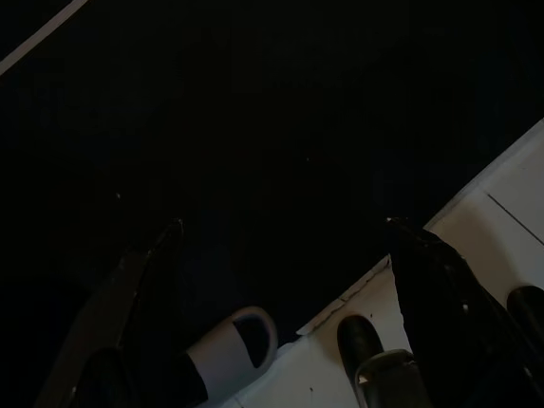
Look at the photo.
Looking at this photo, what's the depth of the spot at pixel x=502, y=162 (m)? Number only.
Answer:
0.696
Tell me the distance from the viewpoint to the spot at pixel x=265, y=20. (Unit: m) Number only.
Answer:
0.849
Estimate depth: the spot at pixel x=14, y=98. (Unit: m) Number only.
Answer:
0.901
Could you estimate how far the spot at pixel x=334, y=375 is from the camera (m)? Number only.
Answer:
0.648
What distance separates the spot at pixel x=189, y=407 from the camera (m)? Number only.
Answer:
0.609
Tell me how far into the scene the spot at pixel x=284, y=402 sits, measured from the camera. (Unit: m) Number only.
Answer:
0.642
